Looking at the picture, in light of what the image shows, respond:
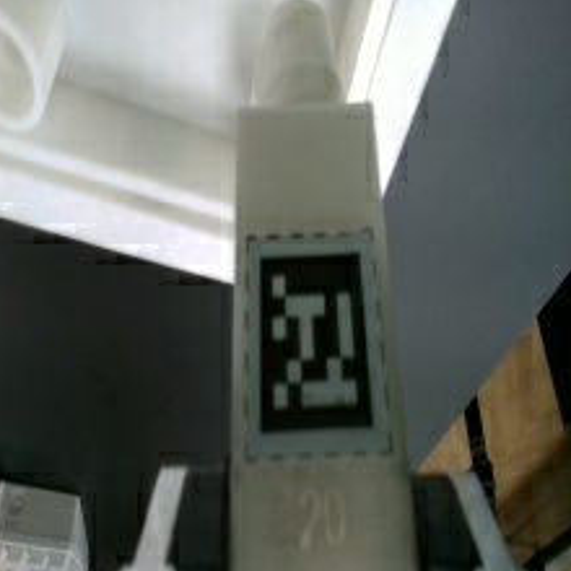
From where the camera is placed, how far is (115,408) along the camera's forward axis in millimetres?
329

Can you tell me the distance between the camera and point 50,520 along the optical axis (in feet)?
1.291

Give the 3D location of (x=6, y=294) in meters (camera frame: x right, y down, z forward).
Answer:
(-0.177, 0.003, 0.262)

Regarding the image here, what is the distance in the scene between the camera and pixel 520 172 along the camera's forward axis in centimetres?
21.8

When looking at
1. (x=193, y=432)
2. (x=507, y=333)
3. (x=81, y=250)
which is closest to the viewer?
(x=81, y=250)

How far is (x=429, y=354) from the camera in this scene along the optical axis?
0.297 metres

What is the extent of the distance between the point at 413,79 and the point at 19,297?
9.75 inches

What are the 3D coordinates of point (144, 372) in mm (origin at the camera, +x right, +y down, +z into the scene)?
(-105, 36, 305)

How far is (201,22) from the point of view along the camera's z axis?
0.176 metres

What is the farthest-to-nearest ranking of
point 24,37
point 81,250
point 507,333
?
point 507,333, point 81,250, point 24,37

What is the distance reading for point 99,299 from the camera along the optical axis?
0.868 feet

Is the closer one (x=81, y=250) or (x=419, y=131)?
(x=419, y=131)

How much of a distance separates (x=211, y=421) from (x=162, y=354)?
0.211 ft

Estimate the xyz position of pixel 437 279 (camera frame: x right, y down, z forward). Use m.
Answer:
(0.095, -0.002, 0.258)

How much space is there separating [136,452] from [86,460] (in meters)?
0.048

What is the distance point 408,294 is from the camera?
0.871ft

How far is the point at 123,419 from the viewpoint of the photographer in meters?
0.338

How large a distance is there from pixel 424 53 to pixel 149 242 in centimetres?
13.2

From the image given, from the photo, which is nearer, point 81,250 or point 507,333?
point 81,250

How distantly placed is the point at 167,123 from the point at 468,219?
0.546 ft

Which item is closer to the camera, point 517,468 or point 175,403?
point 175,403

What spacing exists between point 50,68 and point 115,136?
3.0 cm

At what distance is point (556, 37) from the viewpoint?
18.2 cm
